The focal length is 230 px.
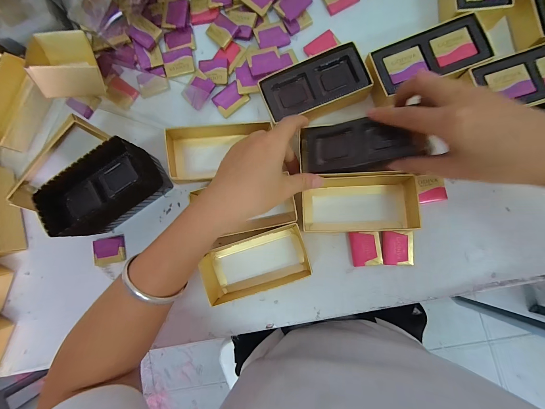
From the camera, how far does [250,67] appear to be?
0.928 ft

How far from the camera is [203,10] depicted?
30.9cm

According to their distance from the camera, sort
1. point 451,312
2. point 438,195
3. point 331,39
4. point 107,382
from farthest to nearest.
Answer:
1. point 451,312
2. point 331,39
3. point 438,195
4. point 107,382

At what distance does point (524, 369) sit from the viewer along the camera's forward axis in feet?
2.762

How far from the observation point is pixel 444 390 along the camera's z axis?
0.192 meters

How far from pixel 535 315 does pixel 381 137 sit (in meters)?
1.191

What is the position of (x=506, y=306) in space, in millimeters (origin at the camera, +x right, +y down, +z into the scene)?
(926, 402, 926)

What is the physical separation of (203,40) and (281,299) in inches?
13.56

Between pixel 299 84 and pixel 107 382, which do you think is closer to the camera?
pixel 107 382

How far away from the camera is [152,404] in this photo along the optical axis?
1.007 meters

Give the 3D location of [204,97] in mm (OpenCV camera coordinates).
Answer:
(-86, -135, 295)

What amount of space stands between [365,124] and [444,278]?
0.619ft

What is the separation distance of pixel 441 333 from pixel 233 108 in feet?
3.749

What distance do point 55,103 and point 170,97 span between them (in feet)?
0.573

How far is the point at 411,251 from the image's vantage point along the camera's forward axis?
257 millimetres

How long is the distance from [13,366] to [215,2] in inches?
21.59

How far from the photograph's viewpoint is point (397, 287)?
0.263m

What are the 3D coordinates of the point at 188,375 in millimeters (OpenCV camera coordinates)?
(-361, 730, 1004)

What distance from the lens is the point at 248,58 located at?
282mm

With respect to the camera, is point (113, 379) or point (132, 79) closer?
point (113, 379)

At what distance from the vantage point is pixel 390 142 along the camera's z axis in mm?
226

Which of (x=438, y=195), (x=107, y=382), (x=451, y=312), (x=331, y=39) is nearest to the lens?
(x=107, y=382)

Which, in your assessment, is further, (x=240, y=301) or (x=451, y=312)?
(x=451, y=312)
